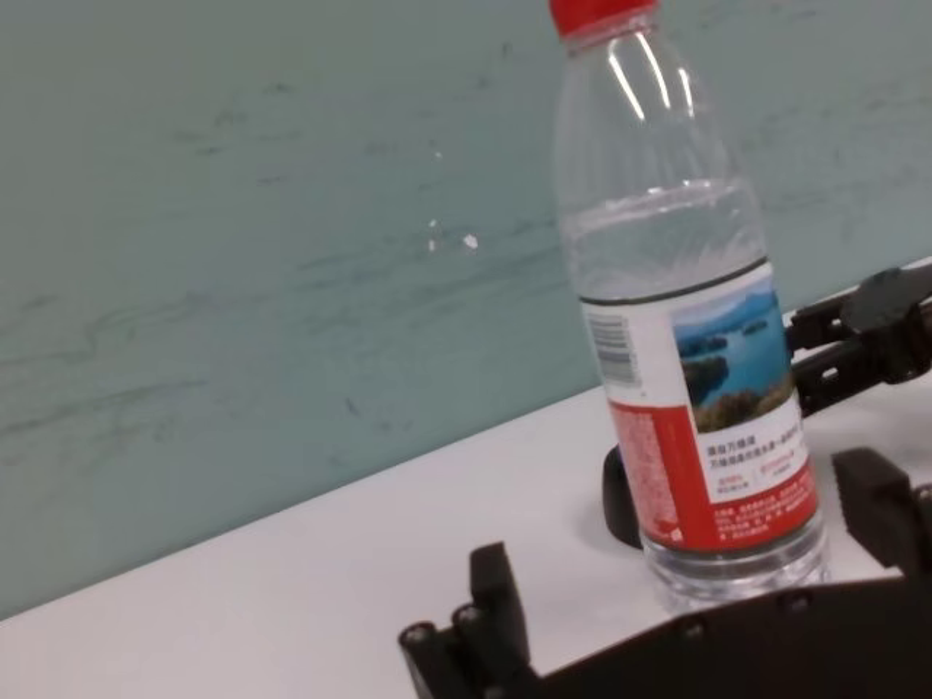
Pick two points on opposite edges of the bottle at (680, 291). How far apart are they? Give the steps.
True size ≈ 5.9 cm
Opposite edges: (585, 313), (771, 271)
Apparent size = sqrt((771 - 585)^2 + (313 - 271)^2) = 191 px
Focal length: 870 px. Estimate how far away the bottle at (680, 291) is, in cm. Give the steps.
Depth = focal length * true size / apparent size = 870 * 5.9 / 191 = 26.9 cm
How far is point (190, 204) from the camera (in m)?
0.503
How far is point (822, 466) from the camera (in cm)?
41.4
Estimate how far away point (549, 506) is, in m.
0.451
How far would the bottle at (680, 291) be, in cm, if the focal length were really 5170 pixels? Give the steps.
Depth = focal length * true size / apparent size = 5170 * 5.9 / 191 = 159.7 cm
